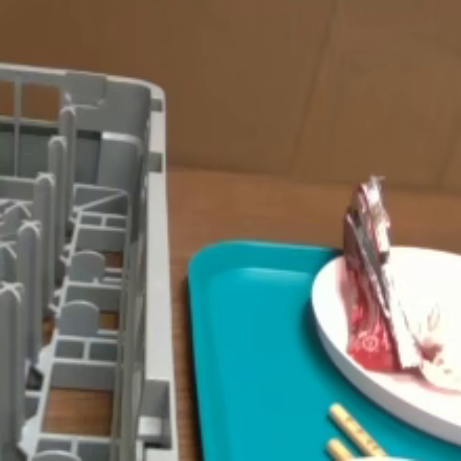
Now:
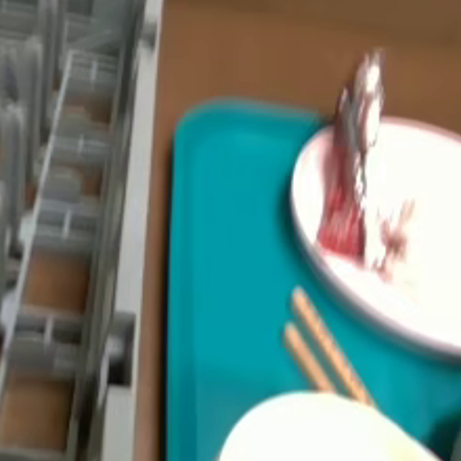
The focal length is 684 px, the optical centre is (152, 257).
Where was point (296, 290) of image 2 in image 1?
[334, 406]
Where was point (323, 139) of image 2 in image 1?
[336, 265]
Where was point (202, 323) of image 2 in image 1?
[238, 444]
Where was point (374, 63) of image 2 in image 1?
[372, 189]
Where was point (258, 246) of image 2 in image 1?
[287, 367]
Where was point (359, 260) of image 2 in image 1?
[396, 371]
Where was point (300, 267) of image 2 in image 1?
[336, 382]
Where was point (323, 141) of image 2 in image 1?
[337, 267]
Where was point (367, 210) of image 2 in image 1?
[394, 321]
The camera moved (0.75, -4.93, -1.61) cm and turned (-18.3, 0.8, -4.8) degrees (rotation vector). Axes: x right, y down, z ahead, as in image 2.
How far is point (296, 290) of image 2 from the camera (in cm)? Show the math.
In image 1: (334, 406)
Lens distortion: small
Corrected for the turn = (334, 406) rotated by (18.3, -0.8, 4.8) degrees = (316, 199)
Parallax in y = 199 - 290 = -91 px
Pixels from centre = 199 - 257 = -58 px
Depth = (focal length * move down - pixels from centre * move ahead) / parallax = (684 * (-4.93) - (-58) * (-1.61)) / (-91) = (-3372.12 - 93.38) / (-91) = -3465.5 / (-91) = 38.1 cm
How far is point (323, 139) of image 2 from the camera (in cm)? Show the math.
In image 1: (336, 265)
Lens distortion: small
Corrected for the turn = (336, 265) rotated by (18.3, -0.8, 4.8) degrees = (342, 56)
Parallax in y = 56 - 139 = -83 px
Pixels from centre = 56 - 257 = -201 px
Depth = (focal length * move down - pixels from centre * move ahead) / parallax = (684 * (-4.93) - (-201) * (-1.61)) / (-83) = (-3372.12 - 323.61) / (-83) = -3695.73 / (-83) = 44.5 cm
